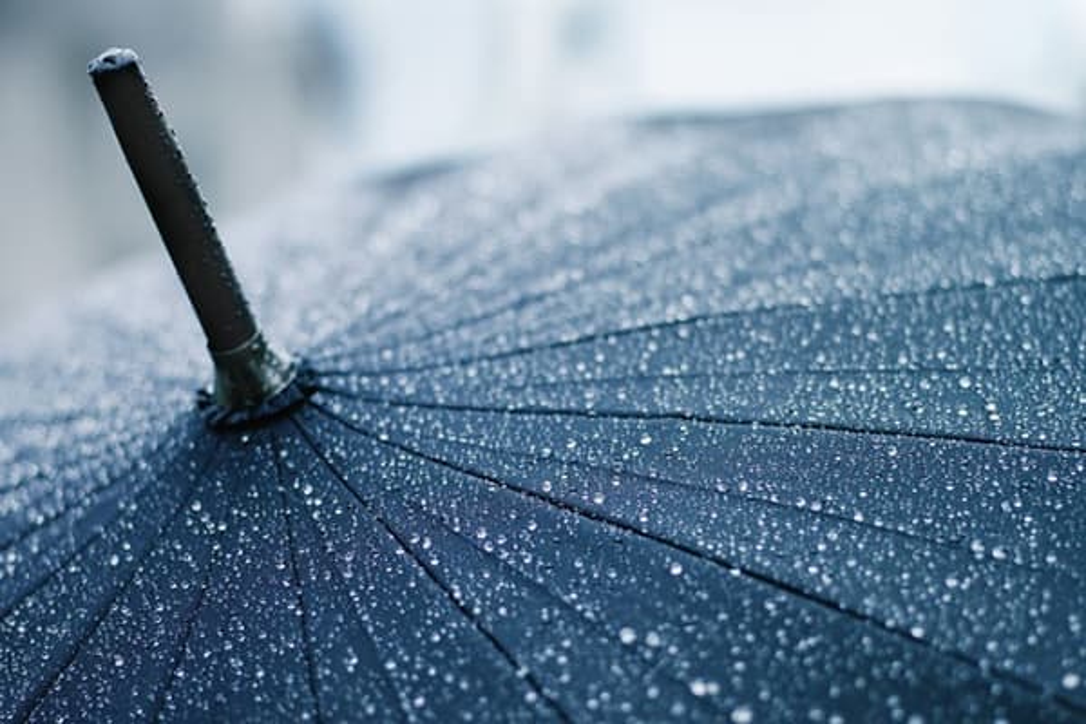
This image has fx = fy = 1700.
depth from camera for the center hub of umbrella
35.1 centimeters
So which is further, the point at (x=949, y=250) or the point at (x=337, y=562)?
the point at (x=949, y=250)
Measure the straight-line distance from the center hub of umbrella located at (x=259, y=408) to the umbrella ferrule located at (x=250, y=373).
0.7 centimeters
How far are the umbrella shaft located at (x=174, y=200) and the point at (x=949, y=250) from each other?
17.3 centimeters
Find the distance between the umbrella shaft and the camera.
33.4 centimeters
